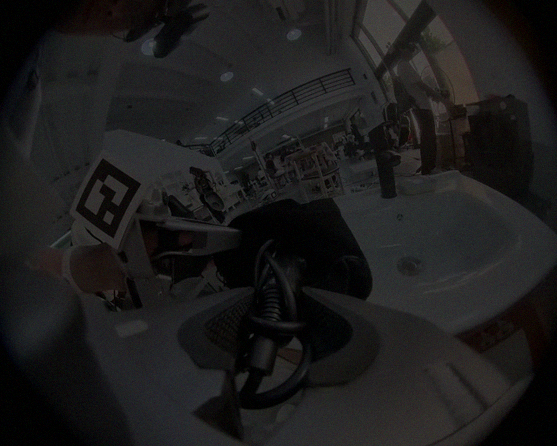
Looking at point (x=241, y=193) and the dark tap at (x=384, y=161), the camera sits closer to the dark tap at (x=384, y=161).
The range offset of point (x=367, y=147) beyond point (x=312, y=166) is 1.72 meters.
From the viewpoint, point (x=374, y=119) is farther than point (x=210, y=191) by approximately 0.97 meters.
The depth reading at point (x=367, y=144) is 3.41 meters.
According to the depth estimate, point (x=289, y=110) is 4.36 meters from the camera.
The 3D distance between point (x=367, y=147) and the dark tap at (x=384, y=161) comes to 4.88 meters.
